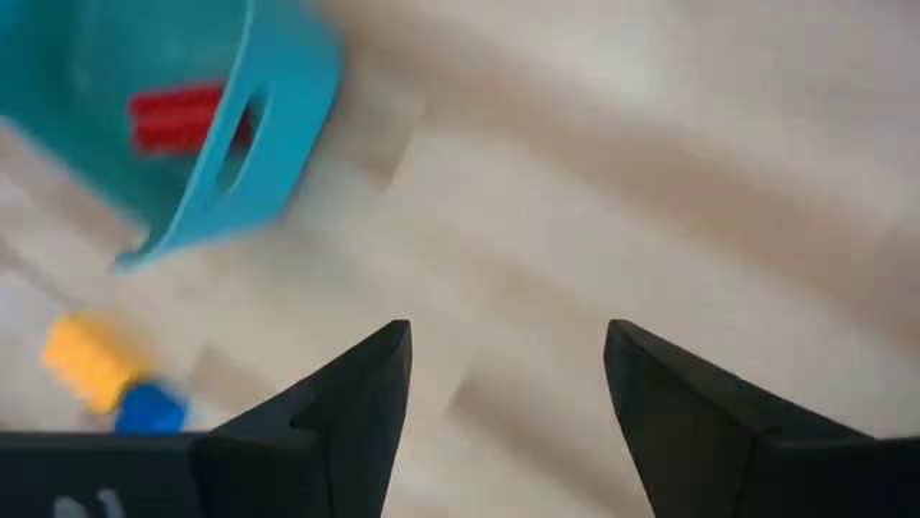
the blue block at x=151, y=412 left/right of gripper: Left.
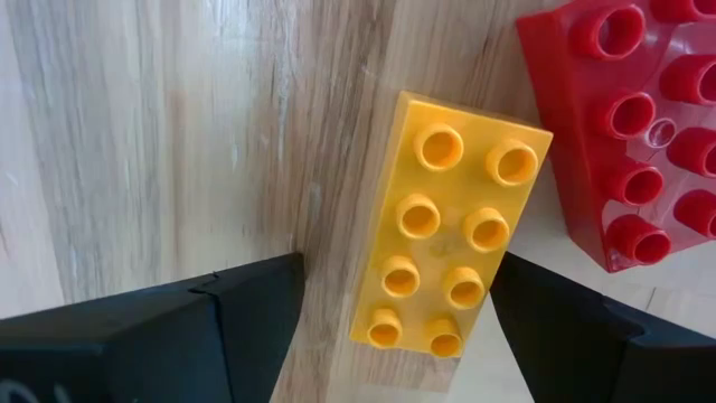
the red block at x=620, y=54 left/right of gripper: Right.
